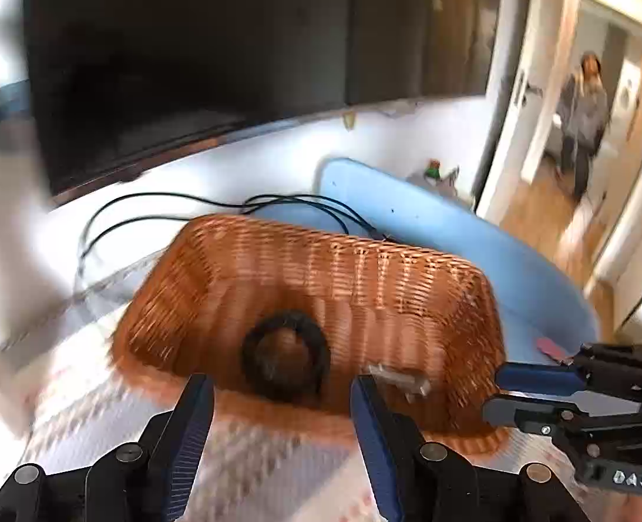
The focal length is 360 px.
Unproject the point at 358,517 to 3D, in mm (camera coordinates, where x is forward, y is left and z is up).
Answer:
(207, -30, -177)

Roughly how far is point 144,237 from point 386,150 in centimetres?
54.3

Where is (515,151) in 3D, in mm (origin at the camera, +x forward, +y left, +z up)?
(1580, -984, 559)

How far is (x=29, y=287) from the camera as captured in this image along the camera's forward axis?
0.889 feet

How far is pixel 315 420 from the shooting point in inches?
7.93

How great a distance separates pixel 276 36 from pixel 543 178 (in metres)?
4.004

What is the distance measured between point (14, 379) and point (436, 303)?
0.414m

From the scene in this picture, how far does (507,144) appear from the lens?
1392 millimetres

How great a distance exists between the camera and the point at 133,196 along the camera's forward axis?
1.110 feet

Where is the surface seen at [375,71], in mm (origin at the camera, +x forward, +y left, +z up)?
(388, -68, 226)

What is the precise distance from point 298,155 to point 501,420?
1.486ft

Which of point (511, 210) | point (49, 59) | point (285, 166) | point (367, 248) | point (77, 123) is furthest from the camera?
point (511, 210)

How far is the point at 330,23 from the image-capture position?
29.5 centimetres

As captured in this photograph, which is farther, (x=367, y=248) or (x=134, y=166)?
(x=367, y=248)

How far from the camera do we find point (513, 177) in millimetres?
1818

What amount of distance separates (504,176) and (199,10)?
5.694 feet

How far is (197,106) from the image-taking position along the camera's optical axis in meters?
0.236

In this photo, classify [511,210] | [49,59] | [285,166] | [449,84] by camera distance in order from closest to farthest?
[49,59] → [285,166] → [449,84] → [511,210]

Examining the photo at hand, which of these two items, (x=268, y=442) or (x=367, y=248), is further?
(x=367, y=248)

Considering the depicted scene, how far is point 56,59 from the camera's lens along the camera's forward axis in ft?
0.458

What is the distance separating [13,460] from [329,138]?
58.5cm

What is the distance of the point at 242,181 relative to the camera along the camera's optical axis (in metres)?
0.462

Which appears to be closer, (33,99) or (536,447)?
(33,99)
